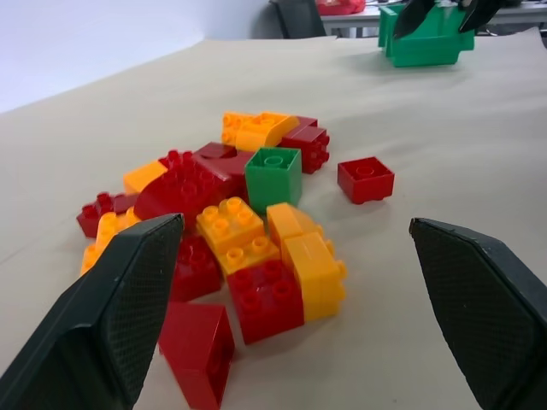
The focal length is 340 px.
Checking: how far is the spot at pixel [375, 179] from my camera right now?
About 229 millimeters from the camera.
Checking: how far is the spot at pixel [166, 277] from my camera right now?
About 87 millimeters from the camera.
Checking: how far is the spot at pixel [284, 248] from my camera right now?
About 177 millimeters from the camera.
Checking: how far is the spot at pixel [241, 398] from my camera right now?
About 140 millimeters from the camera.
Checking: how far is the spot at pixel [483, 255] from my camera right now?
About 71 millimeters from the camera.
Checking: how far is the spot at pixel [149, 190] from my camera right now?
About 205 millimeters from the camera.
